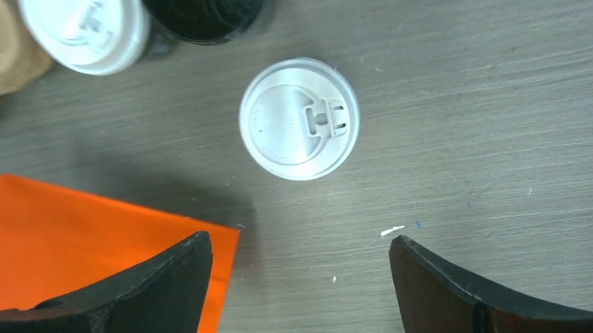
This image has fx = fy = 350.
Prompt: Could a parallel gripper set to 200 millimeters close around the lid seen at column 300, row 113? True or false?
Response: True

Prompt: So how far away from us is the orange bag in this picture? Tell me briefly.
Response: About 274 millimeters from the camera.

